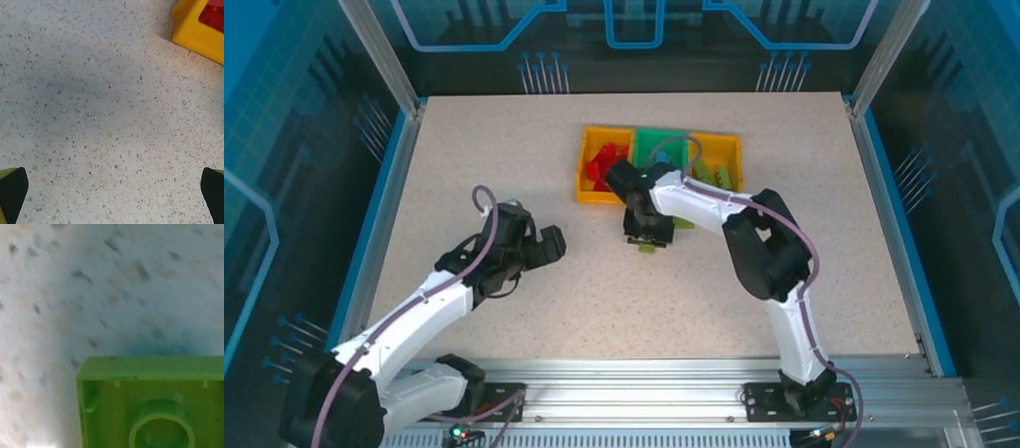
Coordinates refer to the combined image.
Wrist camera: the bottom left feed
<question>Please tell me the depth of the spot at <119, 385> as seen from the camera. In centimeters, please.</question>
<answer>Roughly 7.9 centimeters</answer>
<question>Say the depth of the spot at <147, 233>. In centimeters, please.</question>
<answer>Roughly 8.3 centimeters</answer>
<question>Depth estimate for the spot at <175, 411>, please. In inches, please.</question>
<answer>Roughly 3.0 inches</answer>
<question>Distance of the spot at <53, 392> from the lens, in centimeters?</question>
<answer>Roughly 9.7 centimeters</answer>
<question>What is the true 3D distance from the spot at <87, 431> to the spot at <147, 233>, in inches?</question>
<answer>Roughly 1.7 inches</answer>
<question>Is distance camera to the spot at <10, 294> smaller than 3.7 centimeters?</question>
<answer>No</answer>
